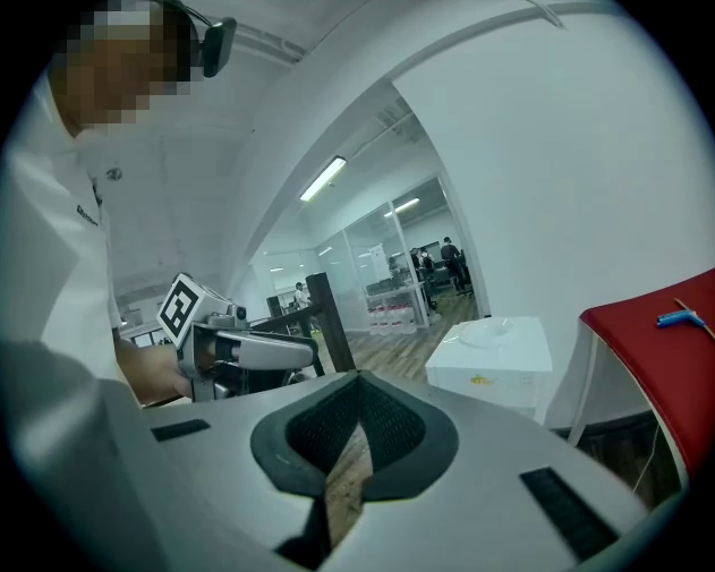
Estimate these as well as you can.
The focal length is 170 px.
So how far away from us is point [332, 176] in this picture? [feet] 8.1
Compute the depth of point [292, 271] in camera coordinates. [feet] 13.3
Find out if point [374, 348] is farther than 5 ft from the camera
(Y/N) Y
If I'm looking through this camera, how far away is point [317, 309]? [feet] 4.6
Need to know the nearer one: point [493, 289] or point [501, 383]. point [501, 383]
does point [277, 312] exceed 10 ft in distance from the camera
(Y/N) N
